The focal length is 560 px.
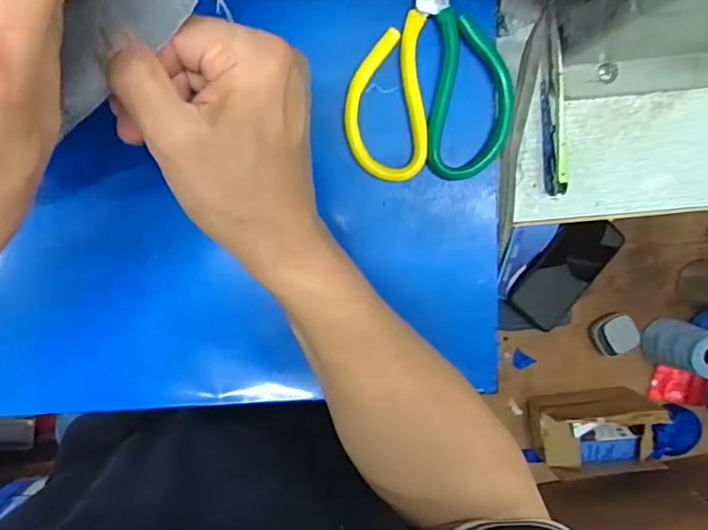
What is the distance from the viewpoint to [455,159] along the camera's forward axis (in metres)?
0.392

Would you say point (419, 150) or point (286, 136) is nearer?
point (286, 136)

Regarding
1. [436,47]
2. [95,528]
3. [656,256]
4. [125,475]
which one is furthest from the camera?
[656,256]

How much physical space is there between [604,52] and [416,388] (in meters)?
0.267

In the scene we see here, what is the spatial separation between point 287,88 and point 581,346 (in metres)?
0.719

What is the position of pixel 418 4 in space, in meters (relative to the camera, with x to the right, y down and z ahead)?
(0.039, -0.165, 0.377)

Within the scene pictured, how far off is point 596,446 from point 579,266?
34.2 centimetres

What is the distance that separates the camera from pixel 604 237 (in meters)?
0.965

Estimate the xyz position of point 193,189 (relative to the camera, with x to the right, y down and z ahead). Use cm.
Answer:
(-7.0, -3.2, 23.9)

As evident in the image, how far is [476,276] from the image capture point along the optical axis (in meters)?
0.398

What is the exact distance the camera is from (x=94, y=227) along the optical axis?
1.293 feet

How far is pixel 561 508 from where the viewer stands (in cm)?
74.3

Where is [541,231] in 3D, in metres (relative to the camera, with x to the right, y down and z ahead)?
(0.253, -0.042, 0.801)

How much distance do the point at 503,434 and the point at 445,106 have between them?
211 mm

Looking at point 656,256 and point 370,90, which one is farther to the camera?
point 656,256

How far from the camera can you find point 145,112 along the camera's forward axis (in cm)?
22.5

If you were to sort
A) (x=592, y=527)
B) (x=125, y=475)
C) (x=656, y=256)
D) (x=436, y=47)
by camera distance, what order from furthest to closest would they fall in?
1. (x=656, y=256)
2. (x=592, y=527)
3. (x=436, y=47)
4. (x=125, y=475)

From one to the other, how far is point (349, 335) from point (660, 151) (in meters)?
0.293

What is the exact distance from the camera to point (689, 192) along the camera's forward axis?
441mm

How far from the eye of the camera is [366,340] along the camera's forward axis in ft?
0.914

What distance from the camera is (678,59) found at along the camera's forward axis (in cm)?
39.6

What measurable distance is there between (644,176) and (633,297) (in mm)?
488

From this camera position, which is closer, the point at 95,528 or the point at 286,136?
the point at 286,136
